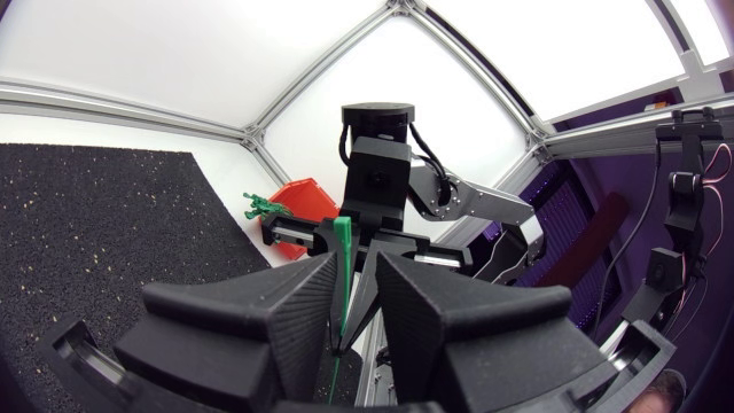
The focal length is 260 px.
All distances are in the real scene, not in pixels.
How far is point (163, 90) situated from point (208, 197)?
27.4 cm

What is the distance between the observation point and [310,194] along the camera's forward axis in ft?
2.421

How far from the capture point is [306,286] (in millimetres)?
63

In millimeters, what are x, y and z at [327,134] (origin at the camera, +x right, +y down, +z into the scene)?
(-96, -175, 857)

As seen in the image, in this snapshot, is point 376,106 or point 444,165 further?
point 444,165

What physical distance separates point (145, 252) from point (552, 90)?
93.3cm

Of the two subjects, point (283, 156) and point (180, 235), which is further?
point (283, 156)

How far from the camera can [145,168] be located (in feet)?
1.125

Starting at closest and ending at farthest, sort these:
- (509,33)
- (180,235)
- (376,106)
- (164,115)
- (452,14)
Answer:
1. (376,106)
2. (180,235)
3. (164,115)
4. (509,33)
5. (452,14)

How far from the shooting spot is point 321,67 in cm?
81.7

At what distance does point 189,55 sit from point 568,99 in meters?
0.925

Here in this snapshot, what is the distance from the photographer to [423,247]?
0.186 meters

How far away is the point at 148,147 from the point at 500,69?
0.972 m

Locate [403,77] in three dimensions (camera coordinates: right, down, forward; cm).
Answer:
(15.8, -36.8, 81.0)

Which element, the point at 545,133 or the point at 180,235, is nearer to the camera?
the point at 180,235

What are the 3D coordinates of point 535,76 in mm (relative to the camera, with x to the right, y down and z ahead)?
(504, -312, 558)

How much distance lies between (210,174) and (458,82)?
79.9 cm

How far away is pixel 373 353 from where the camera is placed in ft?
1.559

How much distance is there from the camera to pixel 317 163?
868 mm

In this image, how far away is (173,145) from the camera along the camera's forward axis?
0.481 meters

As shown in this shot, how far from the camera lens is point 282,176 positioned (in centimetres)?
85.9

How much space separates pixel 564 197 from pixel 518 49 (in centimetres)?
250.3

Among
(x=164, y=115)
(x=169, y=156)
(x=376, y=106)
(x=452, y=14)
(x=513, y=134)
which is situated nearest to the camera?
(x=376, y=106)
